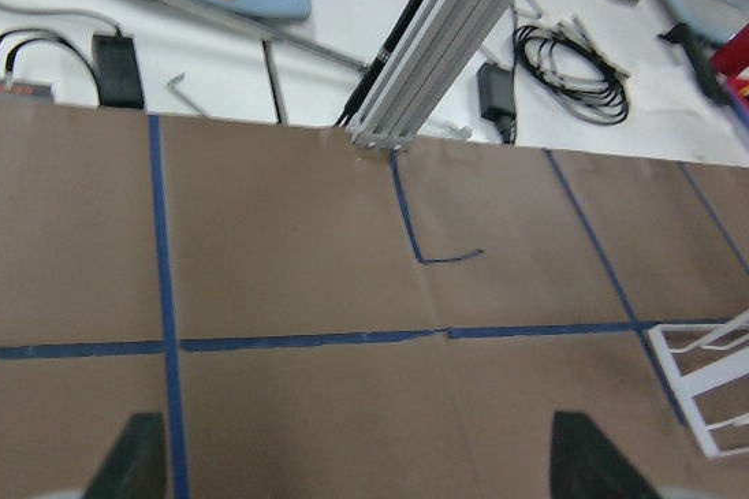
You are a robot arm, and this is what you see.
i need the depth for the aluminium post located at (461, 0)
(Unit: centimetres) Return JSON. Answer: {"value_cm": 52.1}
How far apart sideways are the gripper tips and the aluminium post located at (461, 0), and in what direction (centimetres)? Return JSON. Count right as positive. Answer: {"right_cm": 10.5}
